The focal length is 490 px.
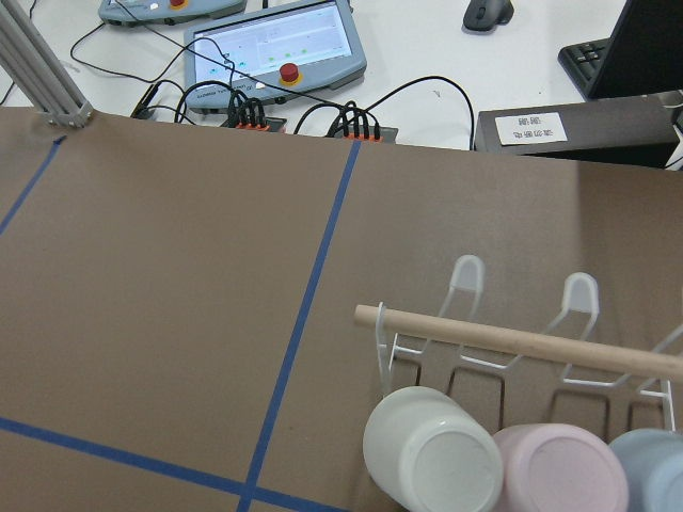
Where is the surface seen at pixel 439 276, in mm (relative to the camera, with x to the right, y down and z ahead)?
(96, 22, 494)

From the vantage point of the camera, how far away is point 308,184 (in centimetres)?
57.5

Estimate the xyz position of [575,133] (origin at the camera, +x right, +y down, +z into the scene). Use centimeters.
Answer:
(28.9, -15.0, 61.2)

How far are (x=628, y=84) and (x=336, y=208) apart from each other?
0.343 m

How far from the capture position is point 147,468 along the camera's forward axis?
0.431 metres

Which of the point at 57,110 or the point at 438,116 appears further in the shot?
the point at 438,116

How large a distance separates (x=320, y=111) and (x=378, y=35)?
20.2cm

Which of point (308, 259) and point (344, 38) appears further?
point (344, 38)

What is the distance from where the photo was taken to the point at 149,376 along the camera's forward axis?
0.476m

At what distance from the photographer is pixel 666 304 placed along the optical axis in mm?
451

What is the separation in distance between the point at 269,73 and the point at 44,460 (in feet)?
2.013

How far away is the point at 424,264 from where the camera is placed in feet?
1.652

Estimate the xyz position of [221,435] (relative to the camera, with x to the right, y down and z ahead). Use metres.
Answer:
(-0.108, 0.161, 0.438)

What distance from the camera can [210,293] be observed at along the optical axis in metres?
0.515

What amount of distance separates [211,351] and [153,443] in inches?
3.72

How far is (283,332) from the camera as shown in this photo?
1.585 feet

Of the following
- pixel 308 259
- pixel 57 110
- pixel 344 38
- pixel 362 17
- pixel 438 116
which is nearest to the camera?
pixel 308 259

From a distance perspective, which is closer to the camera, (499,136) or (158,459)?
(158,459)

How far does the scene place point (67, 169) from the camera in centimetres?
63.5

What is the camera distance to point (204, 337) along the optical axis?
0.490 meters

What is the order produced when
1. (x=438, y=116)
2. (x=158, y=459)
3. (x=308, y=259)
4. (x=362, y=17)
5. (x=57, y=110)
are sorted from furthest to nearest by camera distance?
(x=362, y=17) → (x=438, y=116) → (x=57, y=110) → (x=308, y=259) → (x=158, y=459)

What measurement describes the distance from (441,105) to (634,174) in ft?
1.040

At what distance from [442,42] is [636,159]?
384 millimetres
